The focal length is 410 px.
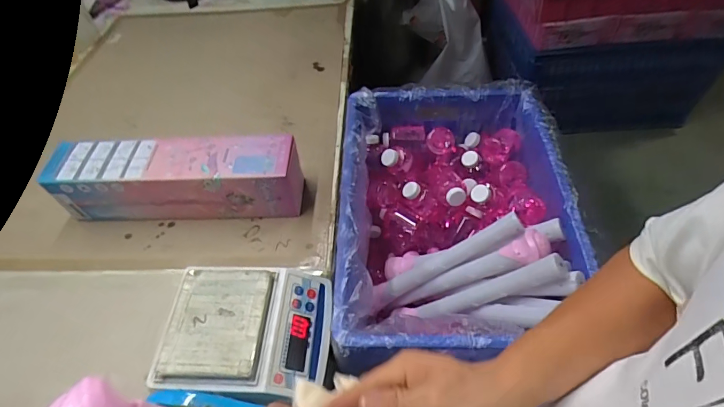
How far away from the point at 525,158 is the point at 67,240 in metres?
0.881

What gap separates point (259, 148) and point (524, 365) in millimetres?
528

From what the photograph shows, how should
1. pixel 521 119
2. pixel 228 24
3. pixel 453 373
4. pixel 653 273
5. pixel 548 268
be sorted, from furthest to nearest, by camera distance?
1. pixel 228 24
2. pixel 521 119
3. pixel 548 268
4. pixel 653 273
5. pixel 453 373

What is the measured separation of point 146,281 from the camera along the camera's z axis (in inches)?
26.30

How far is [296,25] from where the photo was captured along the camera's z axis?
1.211 metres

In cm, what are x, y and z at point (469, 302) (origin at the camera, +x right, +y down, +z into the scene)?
(16.7, 15.3, 62.7)

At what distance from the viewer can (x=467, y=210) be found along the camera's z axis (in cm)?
77.8

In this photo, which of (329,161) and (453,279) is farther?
(329,161)

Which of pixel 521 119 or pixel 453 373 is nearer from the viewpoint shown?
pixel 453 373

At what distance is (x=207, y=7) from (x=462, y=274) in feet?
4.145

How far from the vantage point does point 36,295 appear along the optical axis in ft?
2.164

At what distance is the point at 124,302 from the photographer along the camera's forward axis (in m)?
0.647

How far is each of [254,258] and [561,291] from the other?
47.3 centimetres

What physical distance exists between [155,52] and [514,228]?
1204 millimetres

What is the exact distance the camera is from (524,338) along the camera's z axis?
1.063 feet

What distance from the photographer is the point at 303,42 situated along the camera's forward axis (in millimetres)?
1128

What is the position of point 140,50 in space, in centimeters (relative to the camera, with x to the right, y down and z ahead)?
(-69.1, -47.9, 126.6)

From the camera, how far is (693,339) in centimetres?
22.4

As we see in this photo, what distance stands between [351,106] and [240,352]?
46.8 cm

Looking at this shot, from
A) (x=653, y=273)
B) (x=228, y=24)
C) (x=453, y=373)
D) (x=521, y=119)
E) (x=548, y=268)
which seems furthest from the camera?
(x=228, y=24)

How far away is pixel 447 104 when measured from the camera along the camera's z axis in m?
0.811

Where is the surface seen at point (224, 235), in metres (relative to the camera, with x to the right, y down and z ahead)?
(-0.245, 0.057, 0.725)

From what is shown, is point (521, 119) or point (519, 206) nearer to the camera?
point (519, 206)
